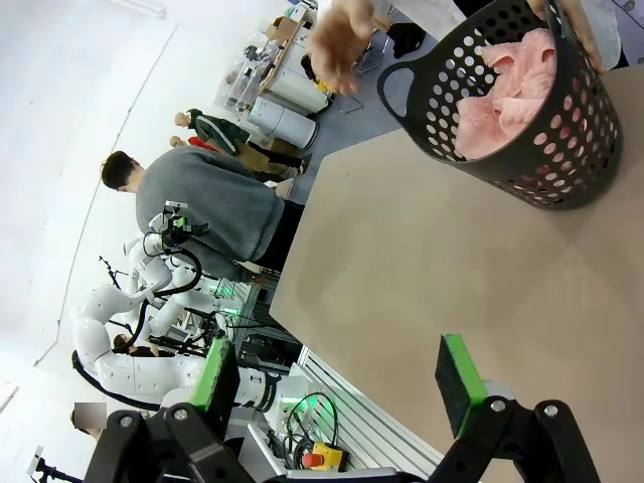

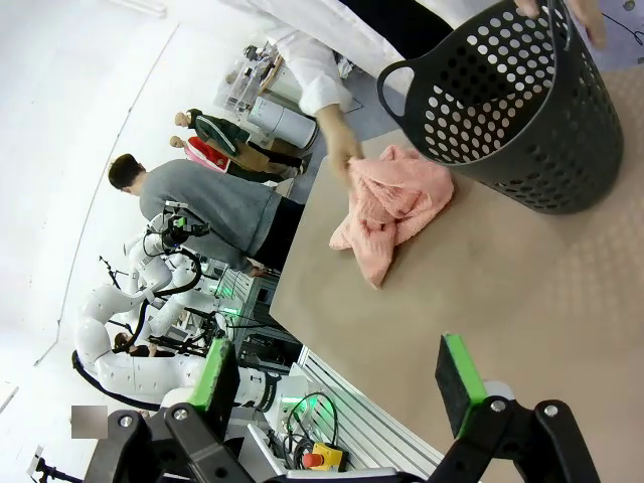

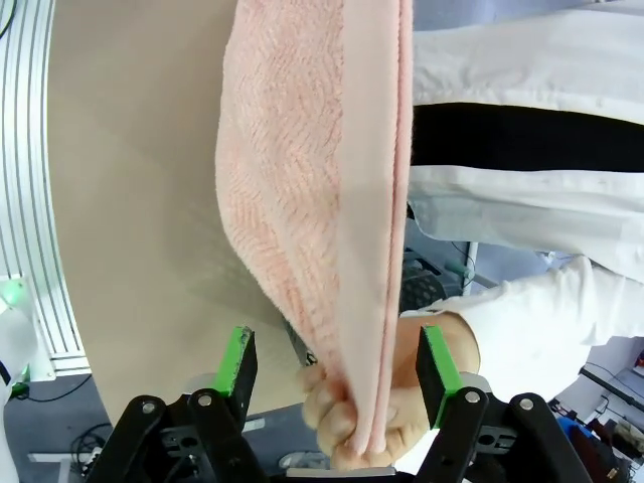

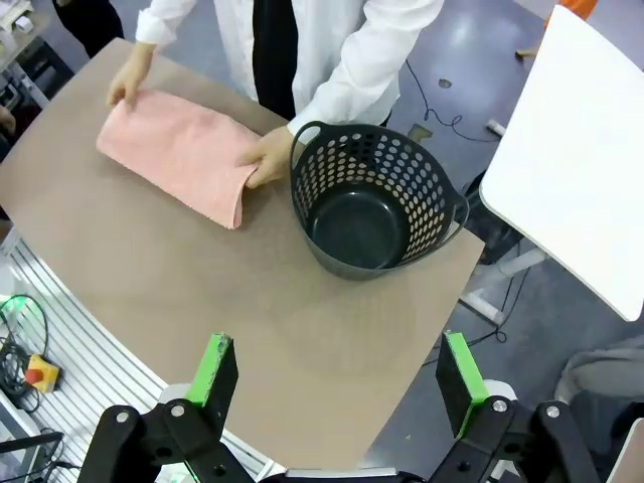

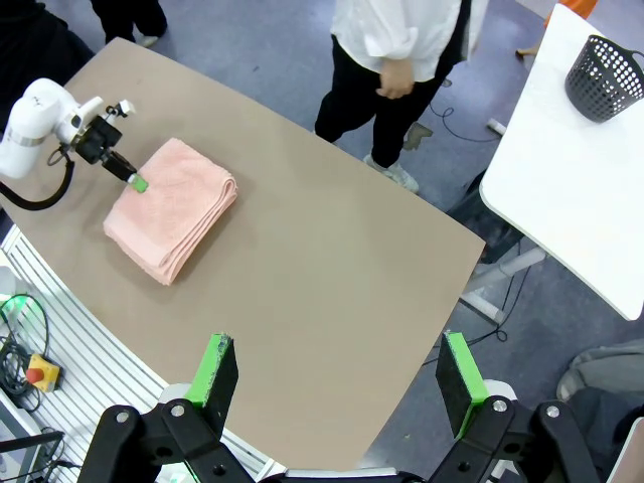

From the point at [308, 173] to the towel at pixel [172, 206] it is 28.6 cm.
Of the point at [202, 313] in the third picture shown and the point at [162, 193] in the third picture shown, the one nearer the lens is the point at [162, 193] in the third picture shown.
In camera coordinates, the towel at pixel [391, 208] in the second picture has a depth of 69.0 cm.
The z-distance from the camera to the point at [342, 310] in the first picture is 82.6 cm.
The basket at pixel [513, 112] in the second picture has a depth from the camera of 46.9 cm.
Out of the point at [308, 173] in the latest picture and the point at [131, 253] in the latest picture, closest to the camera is the point at [131, 253] in the latest picture.
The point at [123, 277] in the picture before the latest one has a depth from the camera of 67.1 cm.
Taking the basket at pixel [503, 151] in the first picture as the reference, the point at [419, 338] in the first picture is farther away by 29.0 cm.
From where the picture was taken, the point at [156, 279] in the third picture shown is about 53.3 cm away.
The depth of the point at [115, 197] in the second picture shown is 348.4 cm.
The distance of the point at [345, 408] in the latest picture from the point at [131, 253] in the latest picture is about 49.8 cm.
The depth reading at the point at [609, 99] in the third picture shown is 31.3 cm.
